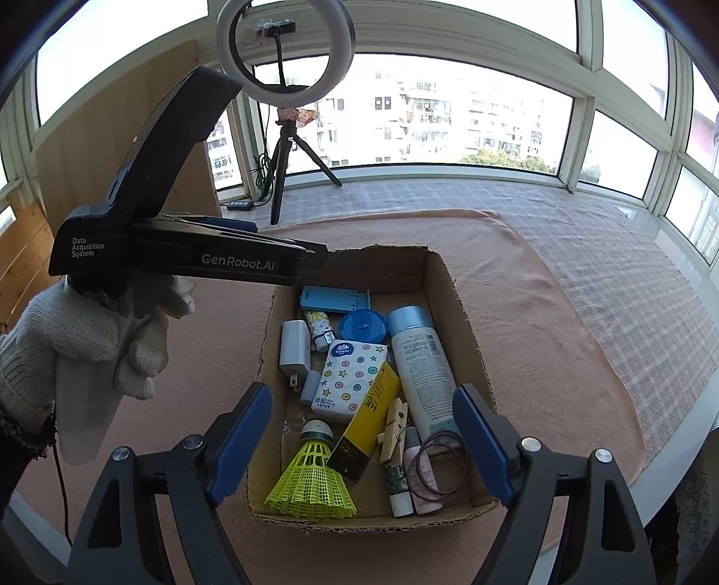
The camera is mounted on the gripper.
As the crow flies, the charger at pixel (295,334) to the cardboard box at pixel (410,275) is 15.1 cm.
Measured across, the charger comes to 2.7 cm.
Depth-wise, of the cardboard box at pixel (410,275) and the charger, the nearer is the charger.
